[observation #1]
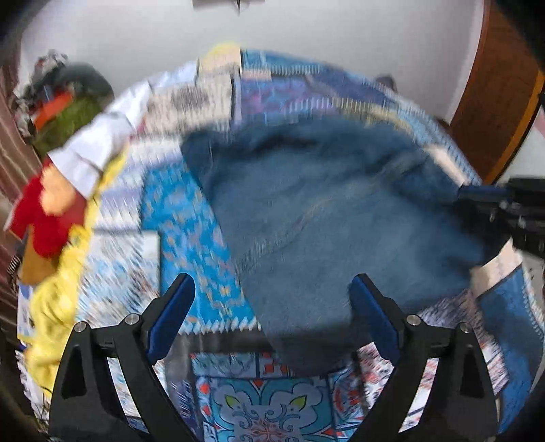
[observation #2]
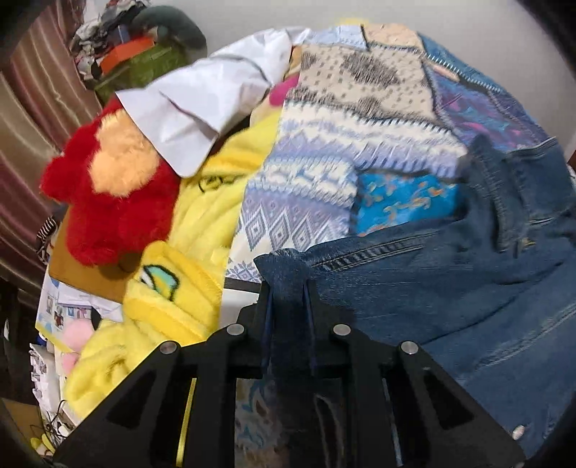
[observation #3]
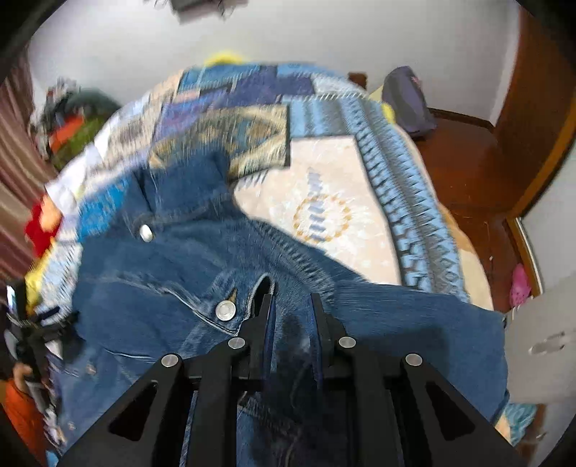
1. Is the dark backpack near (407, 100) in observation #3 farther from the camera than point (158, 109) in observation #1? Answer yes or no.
Yes
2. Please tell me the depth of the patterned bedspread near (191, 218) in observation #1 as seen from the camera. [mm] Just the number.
282
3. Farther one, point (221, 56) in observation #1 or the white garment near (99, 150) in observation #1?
point (221, 56) in observation #1
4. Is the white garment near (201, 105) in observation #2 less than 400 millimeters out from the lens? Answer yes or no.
Yes
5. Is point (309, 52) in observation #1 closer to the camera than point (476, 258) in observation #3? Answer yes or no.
No
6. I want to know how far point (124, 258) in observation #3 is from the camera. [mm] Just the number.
241
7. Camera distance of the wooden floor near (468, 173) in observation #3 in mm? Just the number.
928
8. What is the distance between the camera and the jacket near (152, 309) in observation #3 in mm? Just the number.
184
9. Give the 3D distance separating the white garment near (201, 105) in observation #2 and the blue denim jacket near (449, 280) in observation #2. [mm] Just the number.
340
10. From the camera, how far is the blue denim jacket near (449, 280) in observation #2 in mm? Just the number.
118
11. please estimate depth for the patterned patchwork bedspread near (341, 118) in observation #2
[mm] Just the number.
228
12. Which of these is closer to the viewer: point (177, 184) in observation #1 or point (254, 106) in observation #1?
point (177, 184) in observation #1
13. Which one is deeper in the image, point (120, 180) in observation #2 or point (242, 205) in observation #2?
point (120, 180) in observation #2
